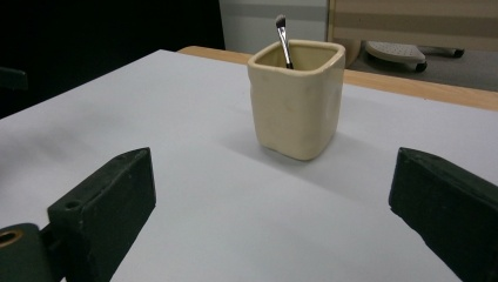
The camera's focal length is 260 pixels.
With the gripper opened to 6 centimetres, will the cream square cup located at (297, 99) fit between the fingers?

No.

